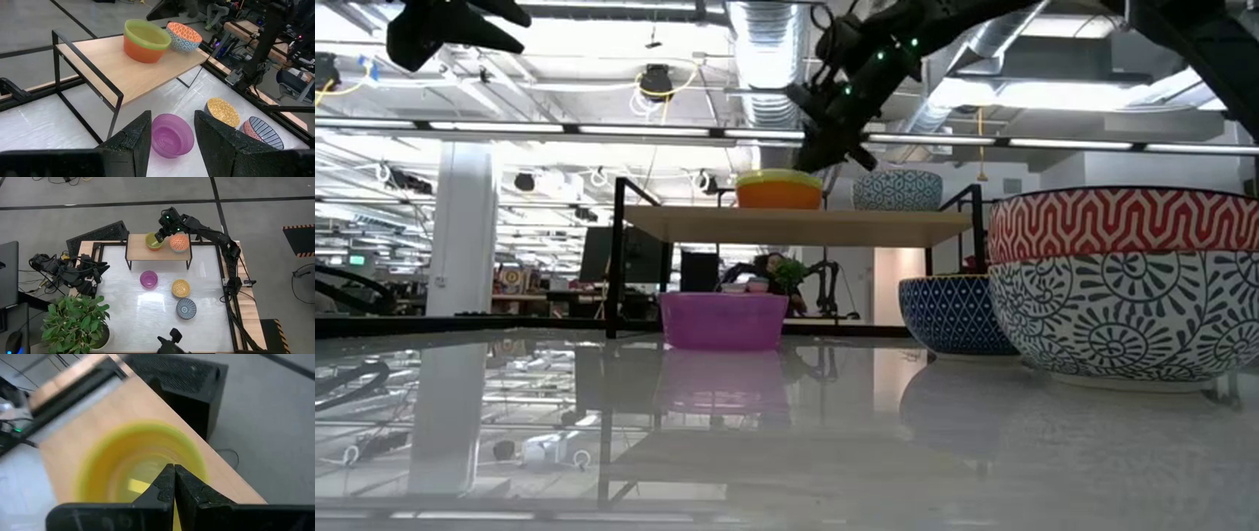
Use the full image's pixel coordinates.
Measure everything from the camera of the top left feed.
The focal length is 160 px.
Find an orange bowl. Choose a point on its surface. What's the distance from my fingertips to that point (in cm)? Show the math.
Where the fingertips would meet: pixel (173, 118), depth ≈ 11.0 cm
Orange bowl: pixel (143, 50), depth ≈ 36.7 cm
Forward = object depth - fingertip depth = 36.7 - 11.0 = 25.7 cm
Right of the fingertips ≈ -4.6 cm
Down from the fingertips ≈ -11.0 cm
Distance = √(forward² + right² + down²) = √(25.7² + (-4.6)² + (-11.0)²) = 28.3 cm
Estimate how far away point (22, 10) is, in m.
1.984
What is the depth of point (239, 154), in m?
0.057
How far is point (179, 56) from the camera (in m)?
0.488
